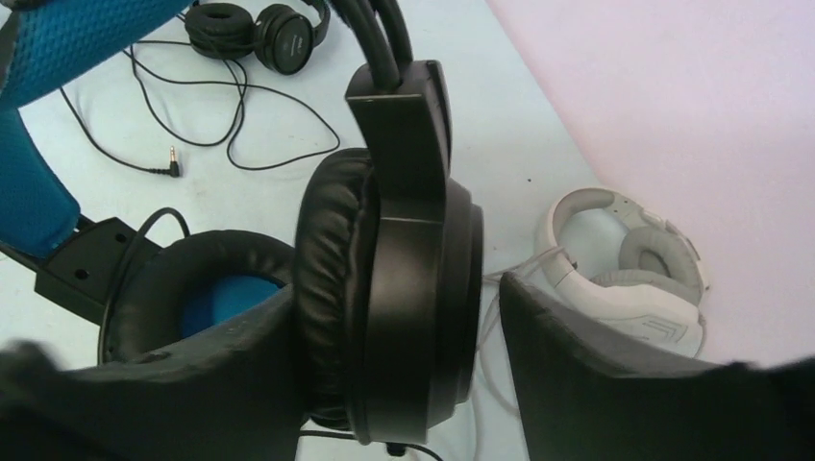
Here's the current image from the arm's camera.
Which side edge, right or left, would the bulky black headphones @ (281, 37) leave the frame through if it took the shortest horizontal path out?

Left.

If this image were rotated 180 degrees, which side of the bulky black headphones would the gripper be on, left or right?

Left.

